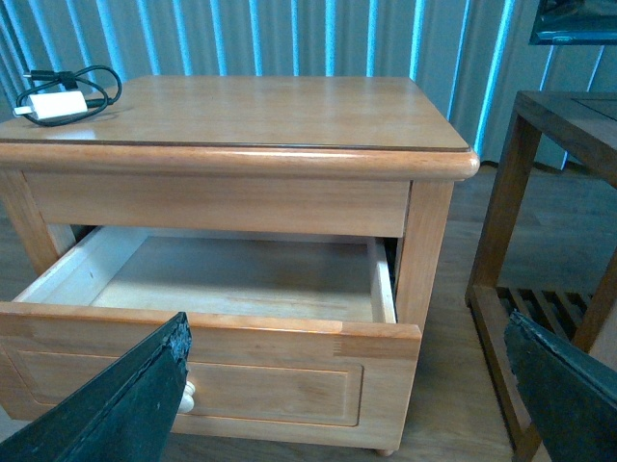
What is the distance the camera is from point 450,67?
1.469 metres

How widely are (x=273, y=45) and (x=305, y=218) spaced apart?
135.8 centimetres

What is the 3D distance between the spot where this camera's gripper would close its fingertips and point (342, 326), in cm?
18.1

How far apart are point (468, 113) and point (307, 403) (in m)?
1.538

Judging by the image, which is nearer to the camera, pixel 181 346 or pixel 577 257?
pixel 181 346

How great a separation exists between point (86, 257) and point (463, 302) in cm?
78.1

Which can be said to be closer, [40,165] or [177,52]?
[40,165]

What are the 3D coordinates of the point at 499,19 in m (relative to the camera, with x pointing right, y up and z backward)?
(0.685, 0.778, -1.367)

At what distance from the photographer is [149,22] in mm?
1521

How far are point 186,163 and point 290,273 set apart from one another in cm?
21.7

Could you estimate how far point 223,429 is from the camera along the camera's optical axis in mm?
339

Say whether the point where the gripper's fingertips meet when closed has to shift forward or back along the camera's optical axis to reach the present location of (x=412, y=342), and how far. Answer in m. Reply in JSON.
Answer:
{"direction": "forward", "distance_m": 0.170}

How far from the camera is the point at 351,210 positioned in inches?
14.15

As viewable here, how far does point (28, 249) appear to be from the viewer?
1.385 feet

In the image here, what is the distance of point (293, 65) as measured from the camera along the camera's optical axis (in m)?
1.531

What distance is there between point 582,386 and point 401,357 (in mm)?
214

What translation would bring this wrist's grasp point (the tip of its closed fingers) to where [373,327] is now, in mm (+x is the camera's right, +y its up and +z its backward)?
(38, -44, -174)

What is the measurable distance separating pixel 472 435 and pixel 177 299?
20.34 inches

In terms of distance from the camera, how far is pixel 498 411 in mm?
655

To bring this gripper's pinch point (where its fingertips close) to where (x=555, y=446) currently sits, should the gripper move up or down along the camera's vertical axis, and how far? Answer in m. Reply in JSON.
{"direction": "down", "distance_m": 0.023}

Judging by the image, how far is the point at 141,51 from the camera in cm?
158.4

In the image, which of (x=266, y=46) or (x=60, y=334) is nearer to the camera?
(x=60, y=334)

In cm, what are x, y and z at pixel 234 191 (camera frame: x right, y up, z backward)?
(-6.9, 4.1, -35.7)

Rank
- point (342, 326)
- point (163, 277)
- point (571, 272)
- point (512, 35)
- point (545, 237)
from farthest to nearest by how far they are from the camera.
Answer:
point (512, 35) > point (545, 237) > point (571, 272) > point (163, 277) > point (342, 326)

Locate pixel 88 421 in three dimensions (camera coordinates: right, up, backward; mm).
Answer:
(-37, -31, -64)

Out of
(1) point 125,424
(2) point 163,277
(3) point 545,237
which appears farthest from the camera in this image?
(3) point 545,237

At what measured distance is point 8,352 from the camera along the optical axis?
31.6 centimetres
